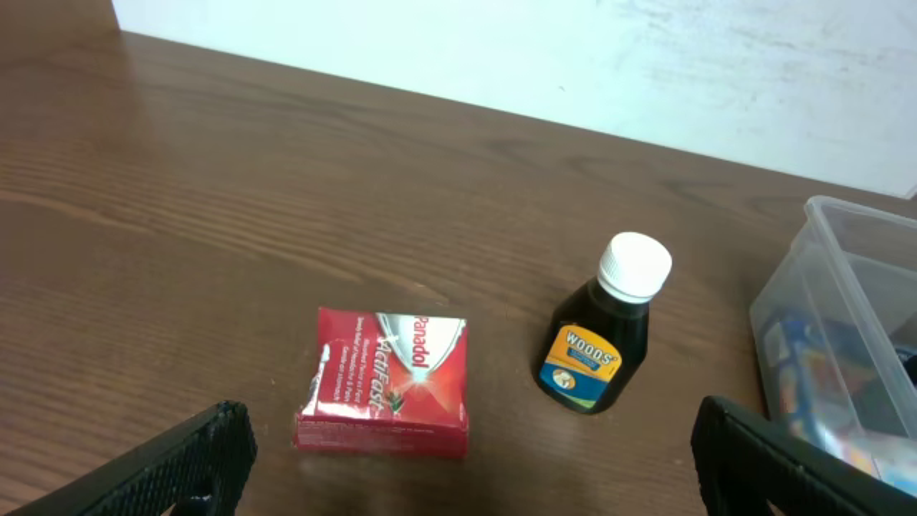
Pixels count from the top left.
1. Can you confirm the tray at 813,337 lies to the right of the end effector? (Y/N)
Y.
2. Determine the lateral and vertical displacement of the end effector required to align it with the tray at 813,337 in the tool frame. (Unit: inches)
Shift 8.3in to the right and 3.6in down.
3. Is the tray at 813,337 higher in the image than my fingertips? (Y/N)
Y.
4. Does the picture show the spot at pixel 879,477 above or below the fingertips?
The spot at pixel 879,477 appears below the fingertips in the picture.
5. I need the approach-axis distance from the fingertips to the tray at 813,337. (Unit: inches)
About 6.2in, forward only.
